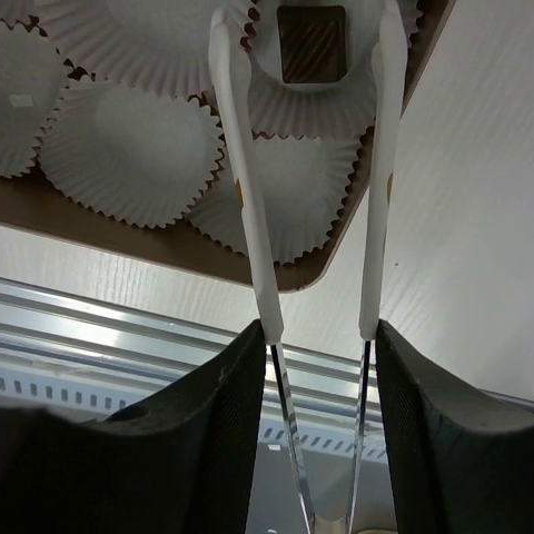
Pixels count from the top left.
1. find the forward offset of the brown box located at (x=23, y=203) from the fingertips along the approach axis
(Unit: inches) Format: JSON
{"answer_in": 2.2}
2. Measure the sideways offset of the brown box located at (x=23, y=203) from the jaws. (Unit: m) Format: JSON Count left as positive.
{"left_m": 0.123}
